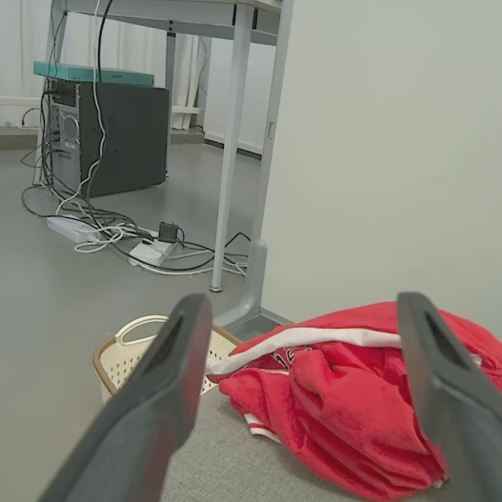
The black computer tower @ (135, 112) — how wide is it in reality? 49.6 centimetres
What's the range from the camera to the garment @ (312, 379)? 28.3 centimetres
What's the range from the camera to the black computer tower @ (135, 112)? 180.6 centimetres
